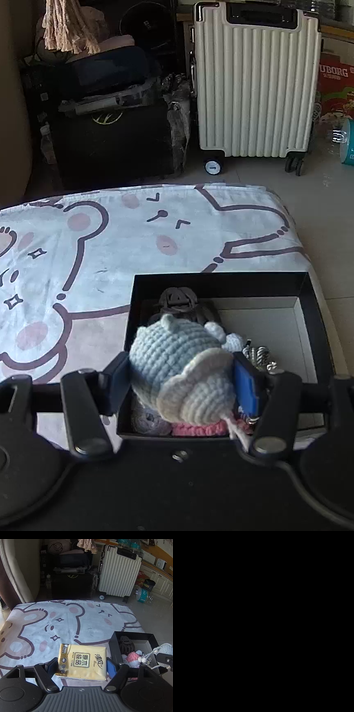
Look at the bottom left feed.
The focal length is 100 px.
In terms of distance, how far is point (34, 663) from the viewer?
0.277 metres

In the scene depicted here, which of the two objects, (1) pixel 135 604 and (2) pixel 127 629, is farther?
(1) pixel 135 604

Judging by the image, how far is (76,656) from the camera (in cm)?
12.6

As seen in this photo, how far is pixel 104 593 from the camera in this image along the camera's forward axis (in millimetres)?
920

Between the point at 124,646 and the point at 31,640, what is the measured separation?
348 mm

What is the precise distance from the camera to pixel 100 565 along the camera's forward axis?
0.795m

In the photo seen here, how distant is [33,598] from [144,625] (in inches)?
35.25

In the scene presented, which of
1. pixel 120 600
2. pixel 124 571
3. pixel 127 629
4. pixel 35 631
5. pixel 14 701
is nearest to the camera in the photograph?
pixel 14 701

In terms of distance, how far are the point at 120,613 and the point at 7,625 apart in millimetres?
593

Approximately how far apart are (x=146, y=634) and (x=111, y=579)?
2.088ft

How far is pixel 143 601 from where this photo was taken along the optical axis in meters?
1.029

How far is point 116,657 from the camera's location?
0.295 m

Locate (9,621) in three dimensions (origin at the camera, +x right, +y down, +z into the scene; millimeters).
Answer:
(-391, -31, 395)

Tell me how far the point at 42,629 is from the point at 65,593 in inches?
19.67

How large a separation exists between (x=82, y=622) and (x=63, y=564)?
2.092 feet

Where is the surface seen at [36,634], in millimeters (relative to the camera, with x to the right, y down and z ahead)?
(-198, 33, 358)

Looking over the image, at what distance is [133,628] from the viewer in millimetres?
458

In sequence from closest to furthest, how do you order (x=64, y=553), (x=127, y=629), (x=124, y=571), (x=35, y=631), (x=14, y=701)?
(x=14, y=701) < (x=35, y=631) < (x=127, y=629) < (x=64, y=553) < (x=124, y=571)

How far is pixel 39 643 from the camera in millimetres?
333

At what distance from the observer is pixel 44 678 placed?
65 millimetres

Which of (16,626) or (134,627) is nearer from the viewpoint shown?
(16,626)

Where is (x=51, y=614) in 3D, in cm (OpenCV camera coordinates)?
(-16.3, -5.5, 45.2)

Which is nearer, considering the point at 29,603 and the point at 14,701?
the point at 14,701
